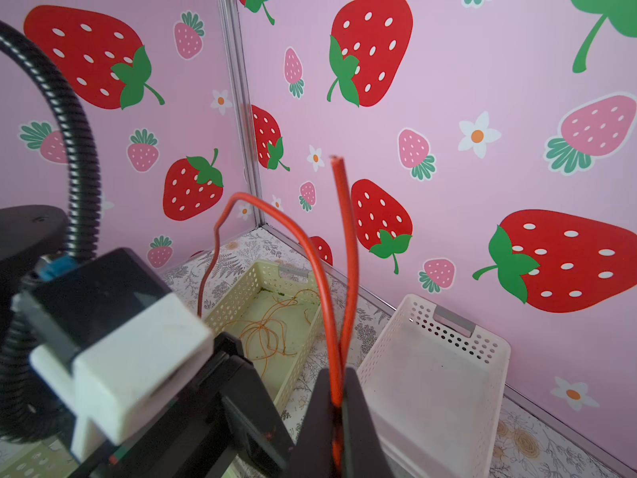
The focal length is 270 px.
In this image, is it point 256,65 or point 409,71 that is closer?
point 409,71

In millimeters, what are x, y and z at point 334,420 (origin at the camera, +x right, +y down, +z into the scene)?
(5, 47, 75)

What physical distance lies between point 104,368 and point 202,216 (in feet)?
2.772

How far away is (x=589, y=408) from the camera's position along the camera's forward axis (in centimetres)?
42.5

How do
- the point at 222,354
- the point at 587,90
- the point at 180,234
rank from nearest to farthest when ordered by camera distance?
the point at 222,354
the point at 587,90
the point at 180,234

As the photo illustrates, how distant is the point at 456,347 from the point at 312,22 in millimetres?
698

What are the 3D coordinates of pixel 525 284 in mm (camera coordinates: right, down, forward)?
(351, 72, 428)

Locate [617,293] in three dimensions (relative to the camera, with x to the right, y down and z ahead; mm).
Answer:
(417, 71, 343)

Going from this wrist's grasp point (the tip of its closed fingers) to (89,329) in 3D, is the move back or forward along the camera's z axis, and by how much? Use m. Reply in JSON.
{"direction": "back", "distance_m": 0.018}

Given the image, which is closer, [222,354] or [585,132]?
[222,354]

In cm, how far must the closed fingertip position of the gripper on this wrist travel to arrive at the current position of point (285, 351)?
51.6

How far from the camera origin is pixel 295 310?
65.8cm

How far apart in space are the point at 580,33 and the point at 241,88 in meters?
0.731

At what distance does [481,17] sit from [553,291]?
39.7 centimetres

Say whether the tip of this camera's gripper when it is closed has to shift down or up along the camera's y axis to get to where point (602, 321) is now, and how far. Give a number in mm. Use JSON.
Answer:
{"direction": "down", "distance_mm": 67}

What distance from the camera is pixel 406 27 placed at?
1.363 feet

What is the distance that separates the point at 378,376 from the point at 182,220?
0.671 meters

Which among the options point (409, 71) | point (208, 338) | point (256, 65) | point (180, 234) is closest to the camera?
point (208, 338)

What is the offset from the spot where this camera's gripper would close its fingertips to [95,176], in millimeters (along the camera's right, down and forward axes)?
(-89, -70, 11)

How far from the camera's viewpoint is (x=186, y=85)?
2.275 feet

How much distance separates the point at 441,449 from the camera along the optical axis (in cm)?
42.8

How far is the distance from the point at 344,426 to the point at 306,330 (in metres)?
0.567

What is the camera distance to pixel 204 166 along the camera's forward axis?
0.803m

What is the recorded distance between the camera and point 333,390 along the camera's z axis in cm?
7.8

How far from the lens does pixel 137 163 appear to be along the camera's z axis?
68.8 centimetres

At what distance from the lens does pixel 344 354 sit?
0.083 metres
